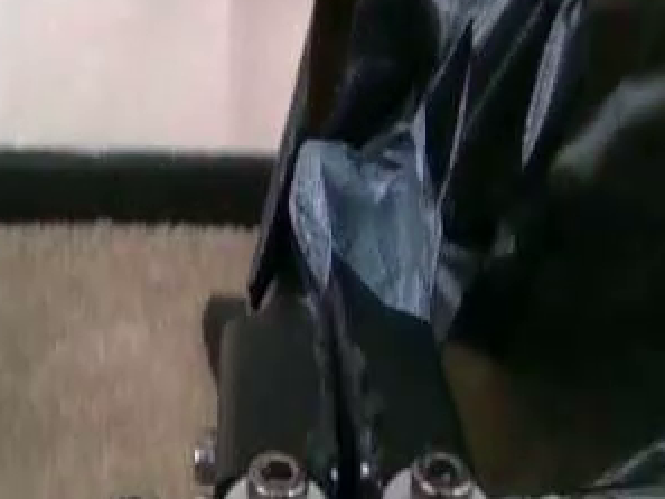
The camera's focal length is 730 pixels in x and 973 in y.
* **distance camera to point (142, 475) (centimetres):** 42.3
* **depth at point (198, 285) (centimetres):** 50.7
* **sensor-to-point (220, 307) distance (centimetres):** 50.1
* **point (86, 274) to point (325, 173) depth separation (centimetres):** 35.5
